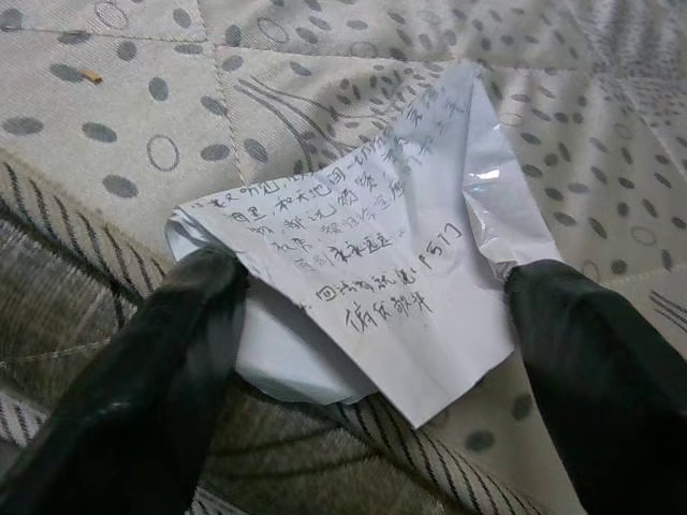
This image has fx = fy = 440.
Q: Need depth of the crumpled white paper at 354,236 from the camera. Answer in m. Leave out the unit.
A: 0.110
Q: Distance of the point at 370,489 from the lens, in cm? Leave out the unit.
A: 9.8
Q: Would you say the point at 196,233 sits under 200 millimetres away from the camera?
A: yep
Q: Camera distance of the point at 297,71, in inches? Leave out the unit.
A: 5.6
